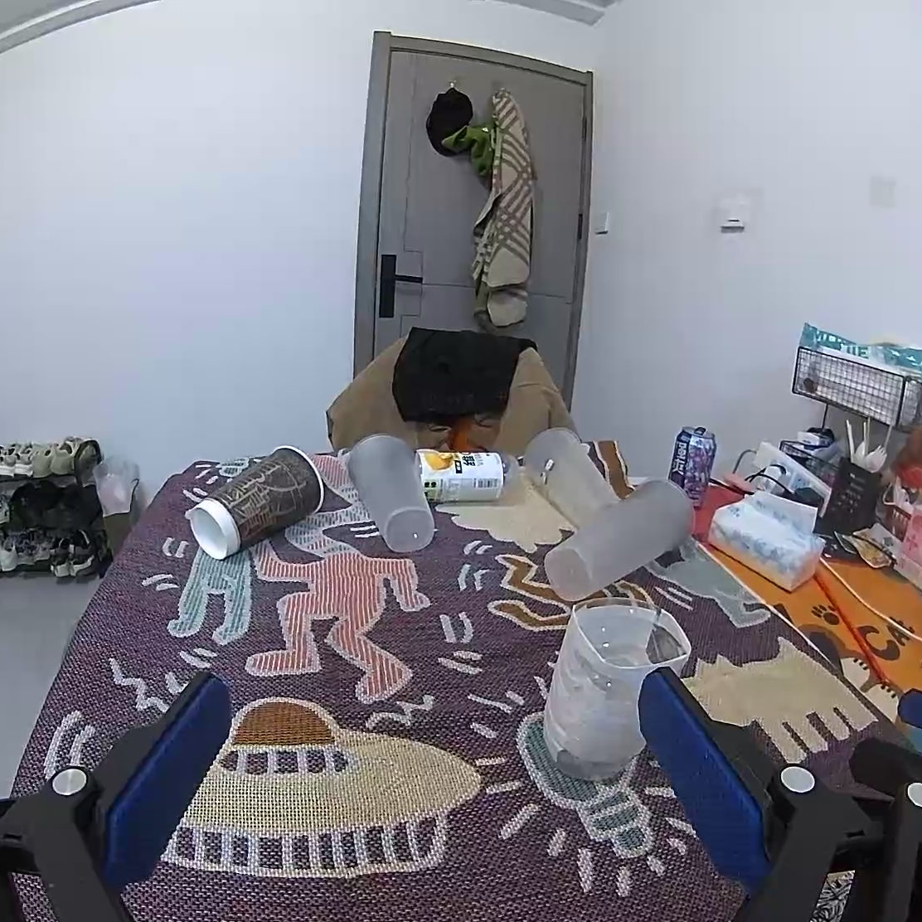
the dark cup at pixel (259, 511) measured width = 8 cm
